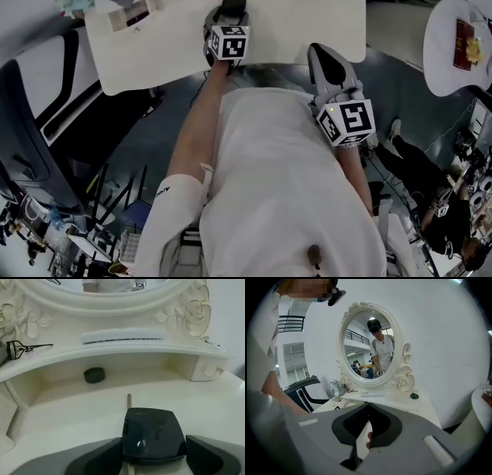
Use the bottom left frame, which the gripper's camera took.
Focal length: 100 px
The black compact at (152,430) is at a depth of 3.7 inches.
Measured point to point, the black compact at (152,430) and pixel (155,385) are 5.0 inches apart.
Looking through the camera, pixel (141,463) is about 3.0 inches away.
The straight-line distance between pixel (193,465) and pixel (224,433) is 3.6 inches.
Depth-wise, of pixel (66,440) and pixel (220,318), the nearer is pixel (66,440).
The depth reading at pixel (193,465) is 2.1 inches.
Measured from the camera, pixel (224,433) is 3.1 inches away.
